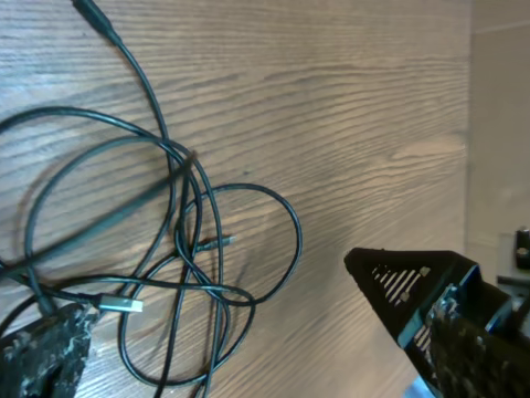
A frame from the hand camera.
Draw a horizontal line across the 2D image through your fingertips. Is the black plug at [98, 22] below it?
no
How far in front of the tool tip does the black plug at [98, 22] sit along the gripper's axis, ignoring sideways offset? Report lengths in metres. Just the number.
0.193
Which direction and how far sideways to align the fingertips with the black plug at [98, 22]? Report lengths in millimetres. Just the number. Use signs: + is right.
-110
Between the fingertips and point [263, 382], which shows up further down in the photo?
point [263, 382]
